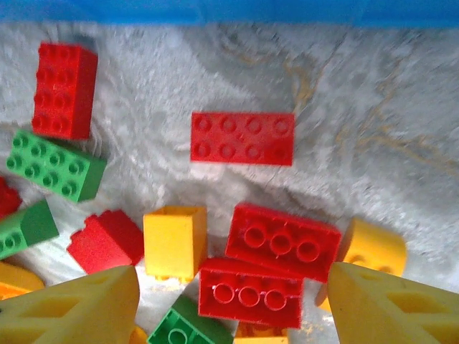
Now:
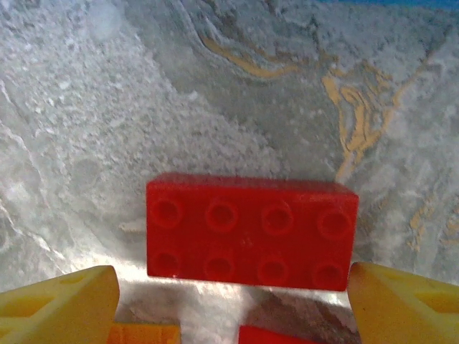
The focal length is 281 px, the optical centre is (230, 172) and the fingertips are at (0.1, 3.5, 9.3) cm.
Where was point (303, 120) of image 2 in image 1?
[273, 85]
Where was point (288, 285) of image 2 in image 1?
[261, 163]
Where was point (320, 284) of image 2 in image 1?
[277, 162]
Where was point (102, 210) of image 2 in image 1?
[166, 139]
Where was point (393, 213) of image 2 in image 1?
[325, 134]
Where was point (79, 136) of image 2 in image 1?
[156, 99]
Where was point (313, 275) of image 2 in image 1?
[273, 156]
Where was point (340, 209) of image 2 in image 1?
[284, 121]
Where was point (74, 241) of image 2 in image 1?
[150, 157]
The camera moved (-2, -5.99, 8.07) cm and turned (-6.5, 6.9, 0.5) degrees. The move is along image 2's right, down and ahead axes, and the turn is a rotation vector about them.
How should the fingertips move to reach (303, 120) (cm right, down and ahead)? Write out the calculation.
Same point in image 1: (273, 85)
Lens distortion: small
Without the rotation = (273, 85) rotated by (6.5, -6.9, -0.5) degrees = (239, 50)
Disparity in y = 50 − 120 = -70 px
Pixels from centre = 50 − 172 = -122 px
Depth = (focal length × move down − pixels from centre × move ahead) / disparity = (281 × (-5.99) − (-122) × 8.07) / (-70) = (-1683.19 − (-984.54)) / (-70) = -698.65 / (-70) = 10.0 cm
Right of the camera = (x − centre x) × depth / focal length = (303 − 230) × 10.0 / 281 = 2.6 cm
Down from the camera = (y − centre y) × depth / focal length = (120 − 172) × 10.0 / 281 = -1.9 cm
Offset = (right, down, depth) − fingertips = (2.6, -1.9, 10.0) − (0.1, 3.5, 9.3) = (2.5, -5.4, 0.7) cm
Would closing now pinch that exact spot? no
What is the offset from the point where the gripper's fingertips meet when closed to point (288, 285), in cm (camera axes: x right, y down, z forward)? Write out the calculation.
Same point in image 1: (261, 163)
Lens distortion: small
Without the rotation = (261, 163) rotated by (6.5, -6.9, -0.5) degrees = (227, 131)
Disparity in y = 131 − 285 = -154 px
Pixels from centre = 131 − 172 = -41 px
Depth = (focal length × move down − pixels from centre × move ahead) / disparity = (281 × (-5.99) − (-41) × 8.07) / (-154) = (-1683.19 − (-330.87)) / (-154) = -1352.32 / (-154) = 8.8 cm
Right of the camera = (x − centre x) × depth / focal length = (288 − 230) × 8.8 / 281 = 1.8 cm
Down from the camera = (y − centre y) × depth / focal length = (285 − 172) × 8.8 / 281 = 3.5 cm
Offset = (right, down, depth) − fingertips = (1.8, 3.5, 8.8) − (0.1, 3.5, 9.3) = (1.7, 0.0, -0.5) cm
Would closing now pinch that exact spot? yes
